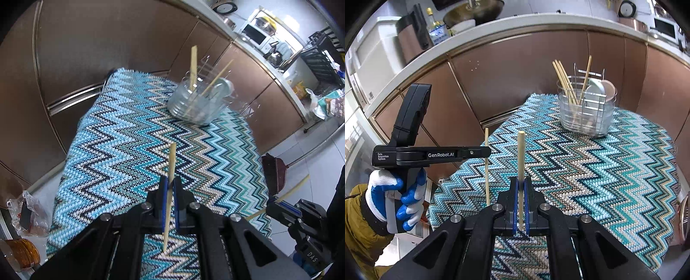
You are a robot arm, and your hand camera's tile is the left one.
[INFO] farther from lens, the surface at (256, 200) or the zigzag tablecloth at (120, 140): The surface at (256, 200).
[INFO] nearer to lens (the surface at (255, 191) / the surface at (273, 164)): The surface at (255, 191).
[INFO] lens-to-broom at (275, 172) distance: 66.5 cm.
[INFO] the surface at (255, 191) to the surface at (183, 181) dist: 26.6 cm.
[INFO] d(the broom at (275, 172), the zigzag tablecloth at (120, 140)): 91.7 cm.
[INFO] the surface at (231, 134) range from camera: 42.9 cm.
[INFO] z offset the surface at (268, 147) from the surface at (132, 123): 70.2 cm.
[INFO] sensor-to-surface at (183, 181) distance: 26.3 cm.
